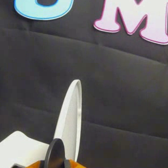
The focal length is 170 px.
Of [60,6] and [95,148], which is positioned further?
[95,148]

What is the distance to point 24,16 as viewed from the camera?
0.79 metres

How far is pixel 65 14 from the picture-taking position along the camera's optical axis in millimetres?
779

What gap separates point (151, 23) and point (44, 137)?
2.984ft

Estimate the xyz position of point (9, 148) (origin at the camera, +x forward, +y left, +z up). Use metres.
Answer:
(0.491, 0.232, -0.242)

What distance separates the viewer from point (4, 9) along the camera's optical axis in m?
0.78

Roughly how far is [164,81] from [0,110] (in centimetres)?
92.3

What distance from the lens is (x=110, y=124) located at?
892 millimetres

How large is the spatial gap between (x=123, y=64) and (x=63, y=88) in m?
0.33

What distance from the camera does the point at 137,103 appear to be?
33.67 inches

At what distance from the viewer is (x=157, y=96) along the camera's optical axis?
2.751 ft

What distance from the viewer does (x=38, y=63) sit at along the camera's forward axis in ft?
2.76

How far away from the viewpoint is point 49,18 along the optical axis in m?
0.78

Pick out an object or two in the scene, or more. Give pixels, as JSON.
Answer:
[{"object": "lid", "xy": [68, 120]}]

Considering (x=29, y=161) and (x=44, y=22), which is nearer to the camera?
(x=29, y=161)

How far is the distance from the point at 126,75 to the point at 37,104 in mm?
491

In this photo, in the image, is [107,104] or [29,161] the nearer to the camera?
[29,161]

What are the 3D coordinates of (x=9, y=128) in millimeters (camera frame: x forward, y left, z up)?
(948, 436, -306)
